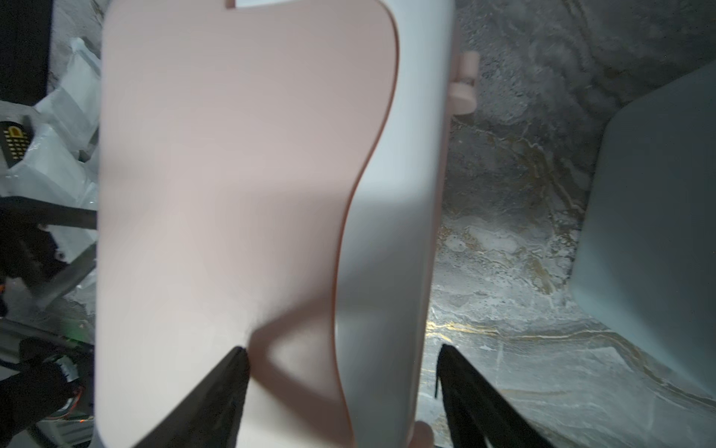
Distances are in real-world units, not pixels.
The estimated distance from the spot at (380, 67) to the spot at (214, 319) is 103 mm.
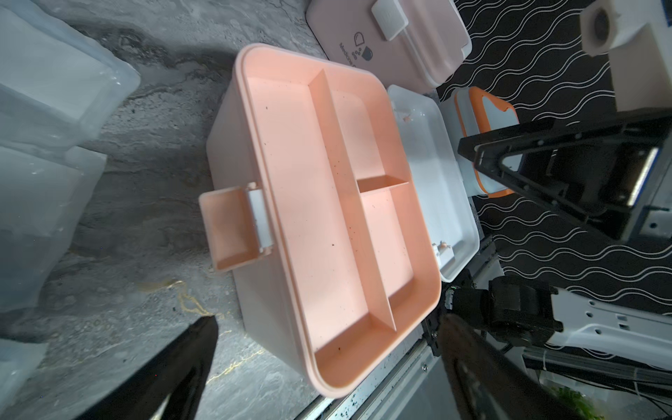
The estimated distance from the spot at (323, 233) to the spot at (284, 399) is 183 mm.
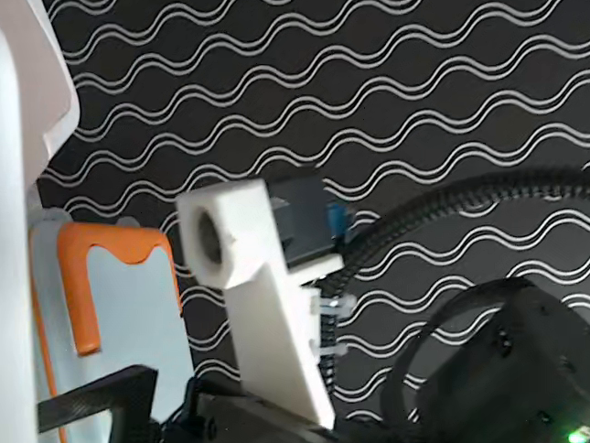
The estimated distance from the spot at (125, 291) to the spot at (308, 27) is 362 mm.
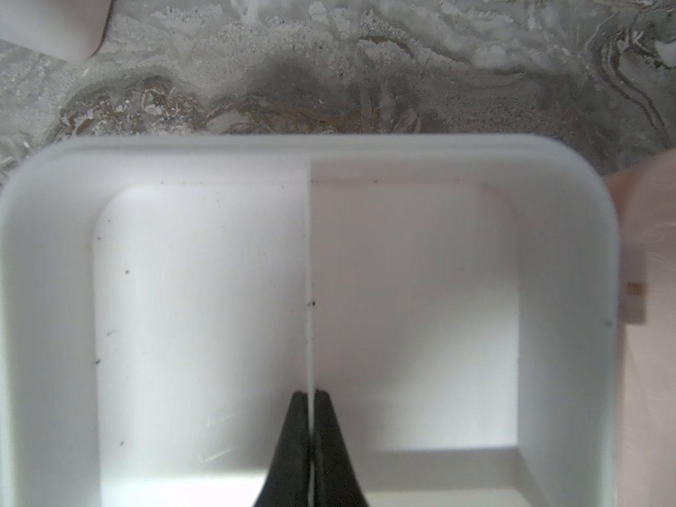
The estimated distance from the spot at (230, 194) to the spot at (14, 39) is 198 mm.
